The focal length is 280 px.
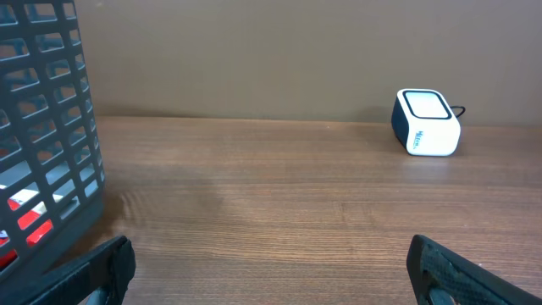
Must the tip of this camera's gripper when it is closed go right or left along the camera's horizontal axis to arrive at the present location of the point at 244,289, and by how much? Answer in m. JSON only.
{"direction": "left", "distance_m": 0.026}

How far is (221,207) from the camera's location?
0.372 meters

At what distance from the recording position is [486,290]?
0.201 ft

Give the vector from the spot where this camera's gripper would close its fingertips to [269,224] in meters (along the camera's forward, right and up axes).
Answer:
(0.249, -0.001, -0.056)

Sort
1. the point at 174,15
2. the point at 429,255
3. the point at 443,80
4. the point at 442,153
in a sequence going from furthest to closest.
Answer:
1. the point at 443,80
2. the point at 174,15
3. the point at 442,153
4. the point at 429,255

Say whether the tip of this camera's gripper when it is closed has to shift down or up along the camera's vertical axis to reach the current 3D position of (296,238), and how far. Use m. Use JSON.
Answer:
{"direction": "down", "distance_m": 0.067}

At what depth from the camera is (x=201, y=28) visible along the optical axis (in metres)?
0.551

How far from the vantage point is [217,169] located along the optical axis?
0.449 m

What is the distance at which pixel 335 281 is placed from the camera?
0.908 ft

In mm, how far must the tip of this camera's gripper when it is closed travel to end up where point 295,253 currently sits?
227

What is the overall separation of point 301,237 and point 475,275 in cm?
27.2

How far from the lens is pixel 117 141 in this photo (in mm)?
529

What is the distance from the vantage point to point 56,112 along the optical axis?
251 millimetres

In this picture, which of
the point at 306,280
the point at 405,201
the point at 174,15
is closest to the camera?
the point at 306,280

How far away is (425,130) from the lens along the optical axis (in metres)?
0.469

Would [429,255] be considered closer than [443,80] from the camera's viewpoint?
Yes

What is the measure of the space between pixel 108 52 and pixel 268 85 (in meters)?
0.349

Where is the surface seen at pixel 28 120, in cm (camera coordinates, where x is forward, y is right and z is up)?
(22.2, -19.9, 2.7)

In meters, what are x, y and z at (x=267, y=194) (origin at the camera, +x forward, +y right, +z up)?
(0.397, -0.006, -0.059)

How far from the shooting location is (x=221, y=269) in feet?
0.944

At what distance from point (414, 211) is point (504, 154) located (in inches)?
11.07

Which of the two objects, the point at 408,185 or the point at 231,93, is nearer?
the point at 408,185

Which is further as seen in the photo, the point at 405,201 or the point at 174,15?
the point at 174,15

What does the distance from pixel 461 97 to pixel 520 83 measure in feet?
0.377

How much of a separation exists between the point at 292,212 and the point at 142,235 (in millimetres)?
187

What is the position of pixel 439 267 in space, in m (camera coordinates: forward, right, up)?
(0.077, 0.048, -0.032)

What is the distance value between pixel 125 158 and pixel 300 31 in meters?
0.406
